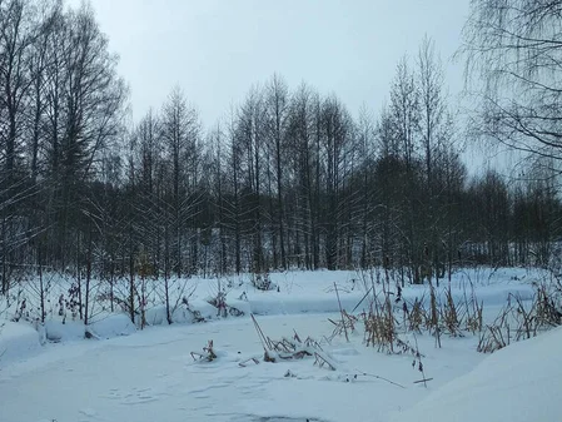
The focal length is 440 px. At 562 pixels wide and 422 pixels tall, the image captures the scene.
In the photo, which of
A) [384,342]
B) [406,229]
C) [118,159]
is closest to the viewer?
[384,342]

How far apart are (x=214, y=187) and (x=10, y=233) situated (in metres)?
20.2

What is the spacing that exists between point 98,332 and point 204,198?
18979mm

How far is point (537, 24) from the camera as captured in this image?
6612 mm

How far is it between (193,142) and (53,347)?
17.5 metres

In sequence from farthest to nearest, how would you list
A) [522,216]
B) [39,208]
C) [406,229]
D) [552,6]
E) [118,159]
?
1. [522,216]
2. [118,159]
3. [39,208]
4. [406,229]
5. [552,6]

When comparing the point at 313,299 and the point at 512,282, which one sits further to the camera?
the point at 512,282

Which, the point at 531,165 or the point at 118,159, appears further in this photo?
the point at 118,159

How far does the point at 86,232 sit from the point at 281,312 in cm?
474

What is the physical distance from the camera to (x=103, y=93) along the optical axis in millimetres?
19191

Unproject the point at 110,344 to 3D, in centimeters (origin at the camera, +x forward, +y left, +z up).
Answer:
(649, 255, -200)

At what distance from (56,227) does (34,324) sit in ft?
32.5

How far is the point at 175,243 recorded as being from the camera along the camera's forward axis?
54.8ft

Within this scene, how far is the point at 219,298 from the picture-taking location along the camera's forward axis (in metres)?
9.37

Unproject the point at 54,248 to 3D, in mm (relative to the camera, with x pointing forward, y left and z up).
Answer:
(15205, 7993, -1324)

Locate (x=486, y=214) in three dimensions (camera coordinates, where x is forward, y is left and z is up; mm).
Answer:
(26308, -11720, -215)

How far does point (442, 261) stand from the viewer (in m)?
15.1

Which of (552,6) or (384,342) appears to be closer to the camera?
(384,342)

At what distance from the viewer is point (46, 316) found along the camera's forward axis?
285 inches

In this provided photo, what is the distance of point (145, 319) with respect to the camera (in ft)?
26.8

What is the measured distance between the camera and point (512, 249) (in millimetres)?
29123

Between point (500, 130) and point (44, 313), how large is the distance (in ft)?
24.8

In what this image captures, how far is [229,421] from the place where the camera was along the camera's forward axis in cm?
313
